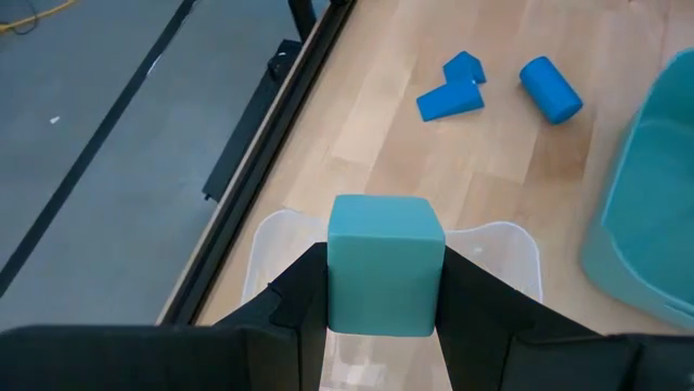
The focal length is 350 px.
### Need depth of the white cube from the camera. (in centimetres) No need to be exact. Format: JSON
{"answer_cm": null}

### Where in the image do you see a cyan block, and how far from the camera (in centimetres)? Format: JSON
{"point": [385, 264], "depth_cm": 9}

